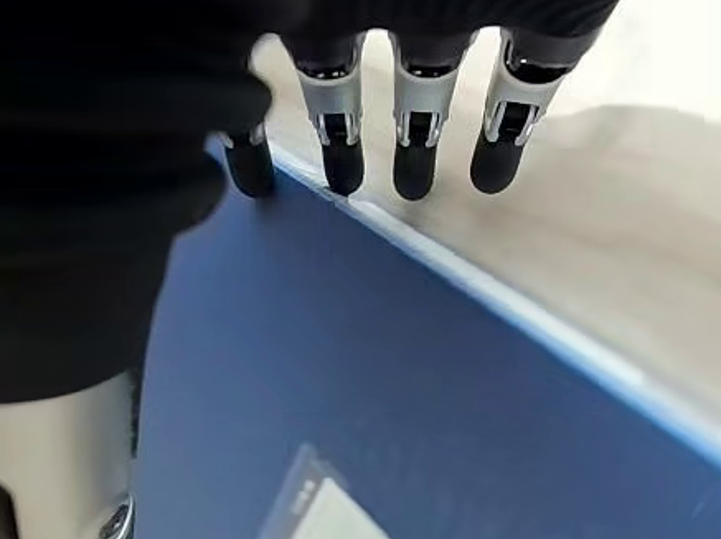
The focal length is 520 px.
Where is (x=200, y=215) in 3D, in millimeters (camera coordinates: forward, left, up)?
(63, 20, 7)

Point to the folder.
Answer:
(467, 511)

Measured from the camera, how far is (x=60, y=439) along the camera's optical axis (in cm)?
5.7

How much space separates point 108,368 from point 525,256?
0.519ft

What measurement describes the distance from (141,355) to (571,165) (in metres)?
0.15

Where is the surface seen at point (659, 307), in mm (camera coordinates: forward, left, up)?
(168, -91, -12)

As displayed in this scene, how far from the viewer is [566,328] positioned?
0.18 metres

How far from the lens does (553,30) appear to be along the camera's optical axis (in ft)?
0.34

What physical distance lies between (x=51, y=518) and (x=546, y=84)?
134 mm

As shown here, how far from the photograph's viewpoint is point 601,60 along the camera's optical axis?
17.1cm

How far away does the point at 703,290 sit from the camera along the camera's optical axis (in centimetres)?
16.2

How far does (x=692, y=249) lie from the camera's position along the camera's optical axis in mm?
162

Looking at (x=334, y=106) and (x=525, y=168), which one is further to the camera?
(x=525, y=168)

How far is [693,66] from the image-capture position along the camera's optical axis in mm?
158

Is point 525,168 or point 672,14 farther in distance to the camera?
point 525,168

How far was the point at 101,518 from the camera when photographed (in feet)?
0.22

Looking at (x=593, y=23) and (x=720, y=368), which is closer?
(x=593, y=23)
